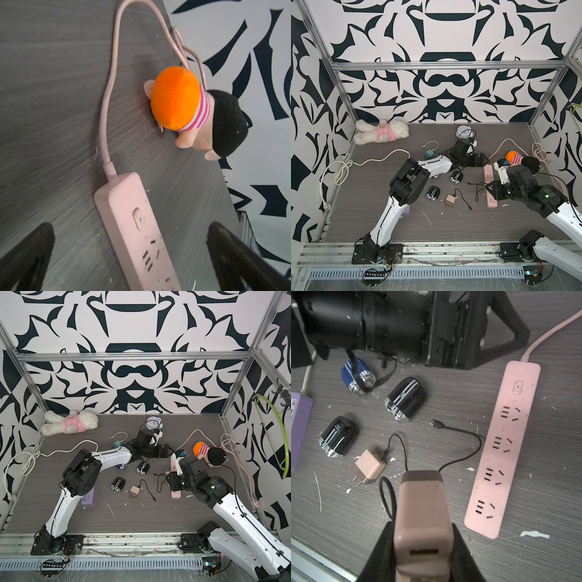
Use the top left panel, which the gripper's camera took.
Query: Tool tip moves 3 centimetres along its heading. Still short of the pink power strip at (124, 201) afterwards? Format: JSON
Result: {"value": true}
